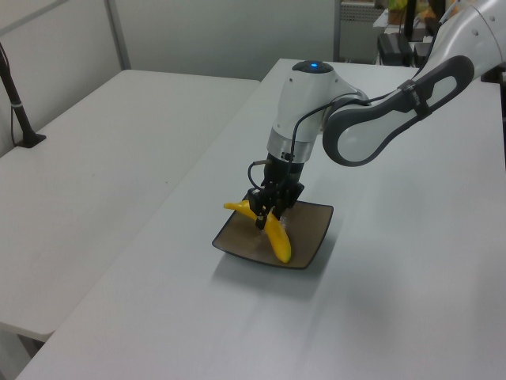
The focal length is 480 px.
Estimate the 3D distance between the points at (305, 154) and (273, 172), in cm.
7.2
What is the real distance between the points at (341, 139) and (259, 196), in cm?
23.0
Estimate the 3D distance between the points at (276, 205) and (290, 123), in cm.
22.2
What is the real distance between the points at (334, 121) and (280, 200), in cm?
26.3
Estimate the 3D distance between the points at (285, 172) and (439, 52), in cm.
33.7
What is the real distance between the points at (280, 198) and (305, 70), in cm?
27.9
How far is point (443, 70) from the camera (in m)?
0.748
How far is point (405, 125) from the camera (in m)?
0.781
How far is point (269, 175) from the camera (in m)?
0.941
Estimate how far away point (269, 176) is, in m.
0.942
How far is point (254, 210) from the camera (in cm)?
98.2
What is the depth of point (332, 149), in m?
0.803
